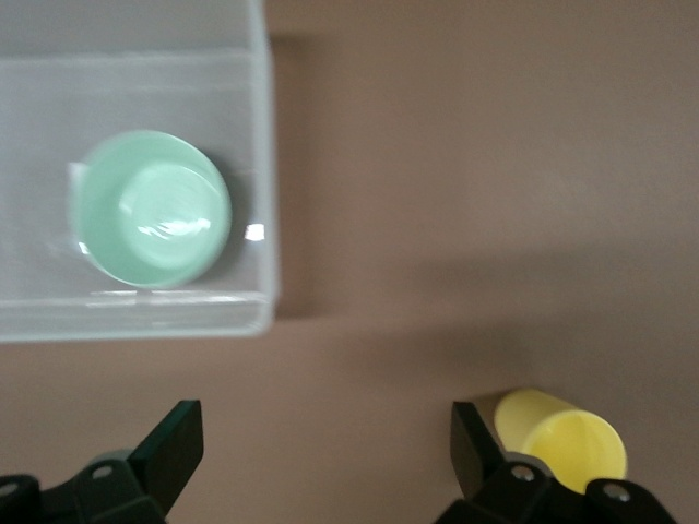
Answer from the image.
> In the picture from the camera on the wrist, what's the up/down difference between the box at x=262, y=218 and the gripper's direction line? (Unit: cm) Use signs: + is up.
+8.6
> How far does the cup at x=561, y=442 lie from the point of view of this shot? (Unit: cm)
35.3
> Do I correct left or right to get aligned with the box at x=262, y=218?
left
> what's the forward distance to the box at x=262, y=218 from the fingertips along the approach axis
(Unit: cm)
21.8
